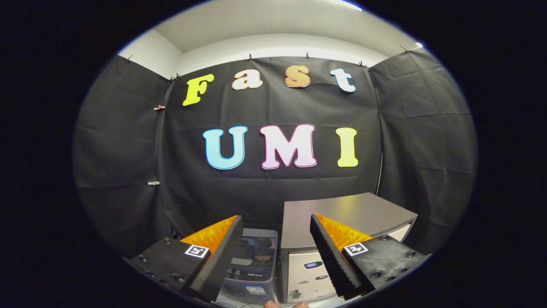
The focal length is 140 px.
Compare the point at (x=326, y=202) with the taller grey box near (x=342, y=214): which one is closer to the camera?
the taller grey box near (x=342, y=214)

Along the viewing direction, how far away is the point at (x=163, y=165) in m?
0.860 m

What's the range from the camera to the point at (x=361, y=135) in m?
0.868 m

